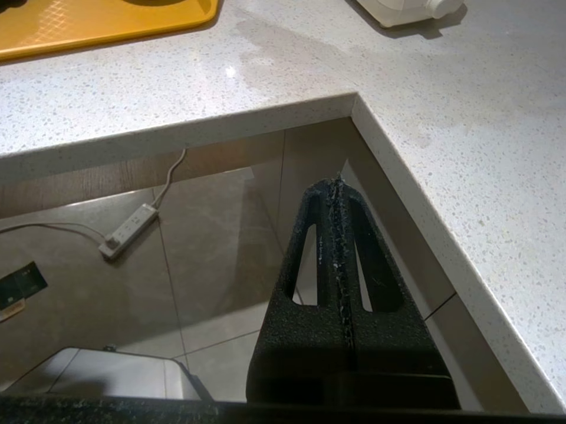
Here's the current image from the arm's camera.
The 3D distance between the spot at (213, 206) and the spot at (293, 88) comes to 96.3 centimeters.
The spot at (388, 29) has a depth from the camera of 47.9 centimeters.
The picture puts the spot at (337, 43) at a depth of 45.7 centimeters.
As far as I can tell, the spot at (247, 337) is 109.8 centimeters from the camera.
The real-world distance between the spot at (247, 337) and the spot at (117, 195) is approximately 66.2 centimeters.
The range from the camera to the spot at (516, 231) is 32.7 centimeters.
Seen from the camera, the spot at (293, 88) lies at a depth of 40.7 centimeters.
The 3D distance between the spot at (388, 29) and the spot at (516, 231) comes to 30.2 centimeters.
